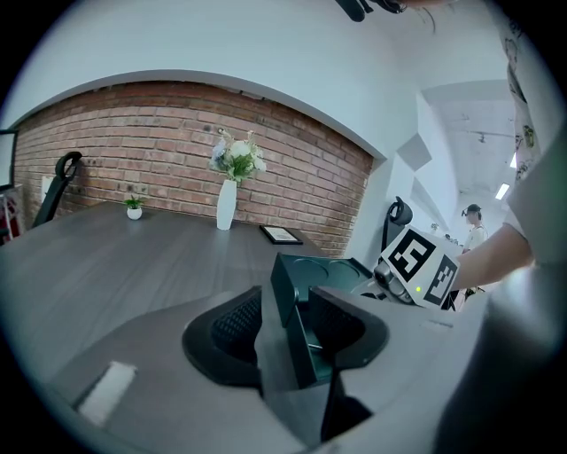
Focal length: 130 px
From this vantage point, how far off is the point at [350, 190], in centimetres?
90.6

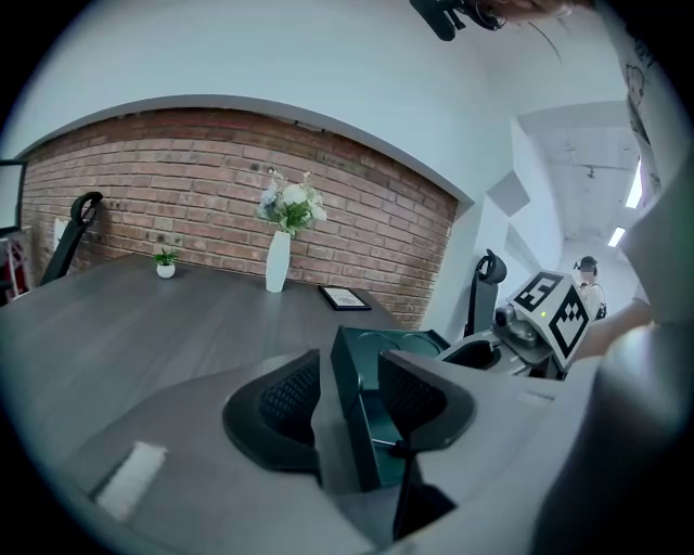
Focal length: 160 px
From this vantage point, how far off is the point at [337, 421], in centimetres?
18.7

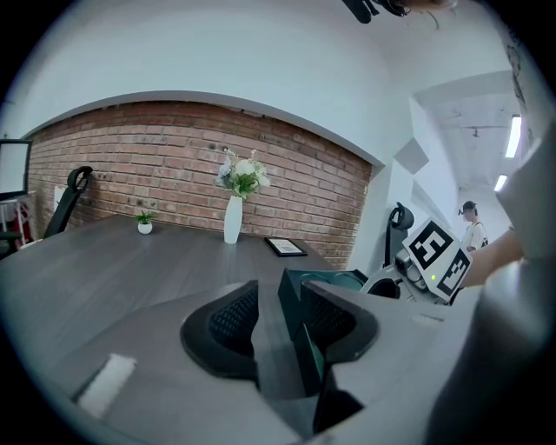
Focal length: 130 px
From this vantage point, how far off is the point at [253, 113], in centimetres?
58.5

